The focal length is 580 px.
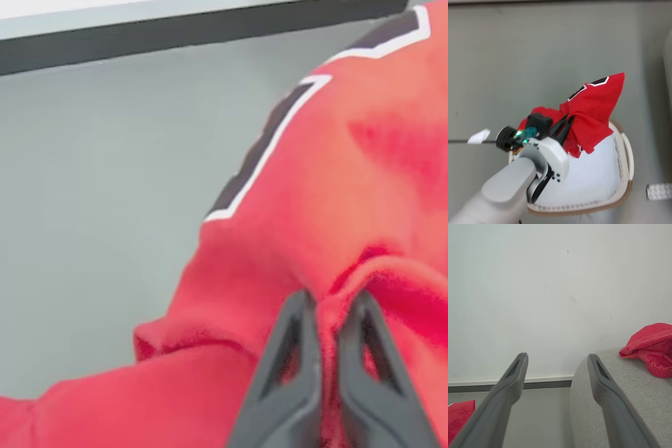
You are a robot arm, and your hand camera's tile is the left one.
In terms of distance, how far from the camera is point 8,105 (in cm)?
60.1

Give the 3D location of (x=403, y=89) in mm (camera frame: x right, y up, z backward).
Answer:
(43, 32, -136)

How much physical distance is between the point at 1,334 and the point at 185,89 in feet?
1.06

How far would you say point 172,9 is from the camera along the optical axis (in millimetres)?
631

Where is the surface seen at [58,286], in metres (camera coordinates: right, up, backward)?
(-0.133, -0.051, -0.492)

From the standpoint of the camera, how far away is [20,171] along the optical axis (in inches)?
21.89

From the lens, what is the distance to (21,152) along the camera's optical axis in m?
0.57

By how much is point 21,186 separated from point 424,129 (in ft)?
1.53

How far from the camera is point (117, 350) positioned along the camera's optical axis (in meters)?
0.46

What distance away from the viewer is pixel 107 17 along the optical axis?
1.995 feet

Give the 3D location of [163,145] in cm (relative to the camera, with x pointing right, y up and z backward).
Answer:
(-5.8, 7.7, -59.5)

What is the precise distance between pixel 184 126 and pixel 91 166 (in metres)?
0.11

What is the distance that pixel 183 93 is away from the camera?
0.64 meters

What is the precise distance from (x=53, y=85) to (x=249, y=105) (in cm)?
20.1

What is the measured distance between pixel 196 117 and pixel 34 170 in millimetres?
170

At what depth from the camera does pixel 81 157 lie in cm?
57.5

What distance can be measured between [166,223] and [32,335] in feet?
0.49

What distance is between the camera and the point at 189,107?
63.2 centimetres
